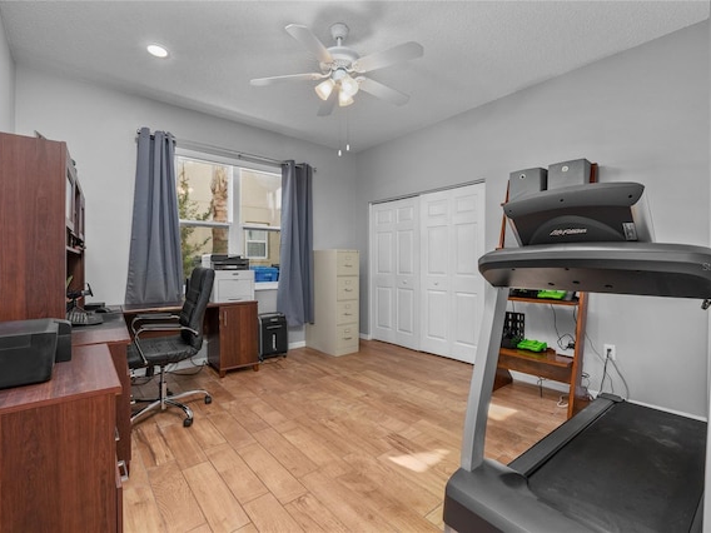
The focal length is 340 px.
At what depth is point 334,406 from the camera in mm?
2645

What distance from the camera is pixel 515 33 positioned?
2414mm

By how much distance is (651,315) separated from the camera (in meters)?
2.53

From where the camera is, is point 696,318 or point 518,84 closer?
point 696,318

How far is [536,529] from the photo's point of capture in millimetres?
819

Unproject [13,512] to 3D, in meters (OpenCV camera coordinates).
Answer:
(-0.93, 0.67, 0.89)

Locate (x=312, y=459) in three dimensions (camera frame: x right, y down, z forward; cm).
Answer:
(-25, 112, 194)

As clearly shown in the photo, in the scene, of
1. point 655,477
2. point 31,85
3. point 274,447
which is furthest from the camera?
point 31,85

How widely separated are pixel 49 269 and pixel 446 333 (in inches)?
141

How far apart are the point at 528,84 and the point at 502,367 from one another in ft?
8.46

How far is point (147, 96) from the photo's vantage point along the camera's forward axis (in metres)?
3.25

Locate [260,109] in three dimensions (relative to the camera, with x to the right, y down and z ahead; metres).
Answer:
(-1.01, -1.66, 3.52)

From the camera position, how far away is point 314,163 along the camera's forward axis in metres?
4.62

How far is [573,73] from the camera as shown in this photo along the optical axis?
9.54ft

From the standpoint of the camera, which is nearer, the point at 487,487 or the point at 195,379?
the point at 487,487

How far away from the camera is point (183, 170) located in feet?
11.9

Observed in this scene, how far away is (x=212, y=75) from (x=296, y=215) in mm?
1735

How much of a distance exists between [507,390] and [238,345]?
8.44 ft

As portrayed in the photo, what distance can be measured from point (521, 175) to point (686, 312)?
1.47m

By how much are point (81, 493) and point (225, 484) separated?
89 centimetres

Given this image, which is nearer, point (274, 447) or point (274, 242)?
point (274, 447)

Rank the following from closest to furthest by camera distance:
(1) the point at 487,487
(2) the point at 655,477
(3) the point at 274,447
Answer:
(1) the point at 487,487 < (2) the point at 655,477 < (3) the point at 274,447

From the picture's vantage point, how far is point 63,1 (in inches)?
80.6
